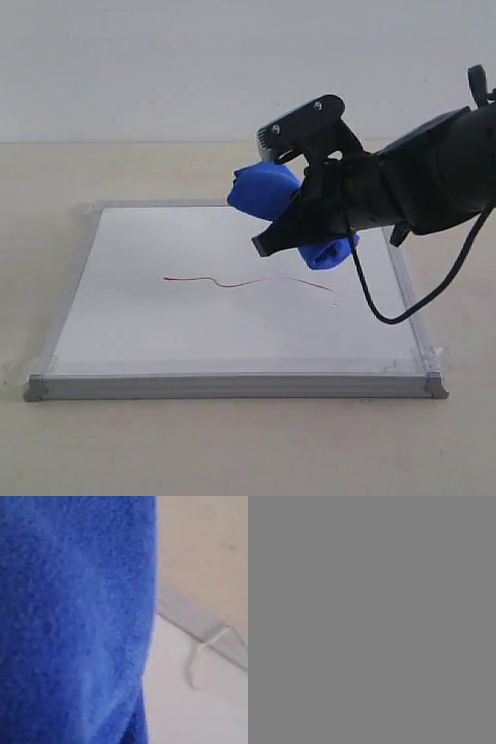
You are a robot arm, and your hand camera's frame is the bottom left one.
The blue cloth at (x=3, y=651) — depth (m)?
0.106 m
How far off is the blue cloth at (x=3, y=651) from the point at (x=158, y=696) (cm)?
13.7 cm
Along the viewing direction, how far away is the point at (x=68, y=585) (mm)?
116 mm
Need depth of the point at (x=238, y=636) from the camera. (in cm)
26.3 cm
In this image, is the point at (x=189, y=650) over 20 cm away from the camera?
Yes
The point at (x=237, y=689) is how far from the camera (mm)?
250 mm
